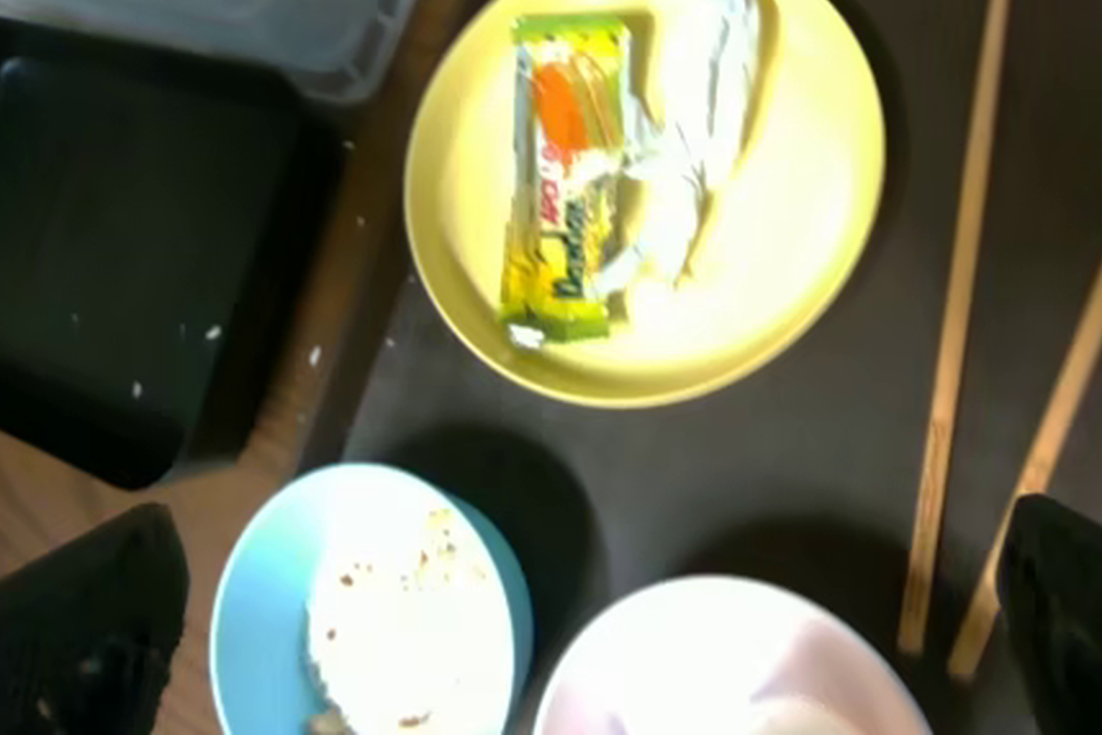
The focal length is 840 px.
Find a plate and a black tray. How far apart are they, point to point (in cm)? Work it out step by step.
Plate: pixel (792, 212), depth ≈ 30.4 cm
Black tray: pixel (751, 479), depth ≈ 29.3 cm
Difference across the image ≈ 9.6 cm
Depth difference = 30.4 − 29.3 = 1.1 cm
Straight-line distance = √(difference across the image² + depth difference²) = √(9.6² + 1.1²) = 9.7 cm
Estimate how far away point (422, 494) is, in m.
0.299
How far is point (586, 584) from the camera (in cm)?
30.4
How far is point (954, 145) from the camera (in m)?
0.293
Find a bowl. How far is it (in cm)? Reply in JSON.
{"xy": [353, 507], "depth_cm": 31.5}
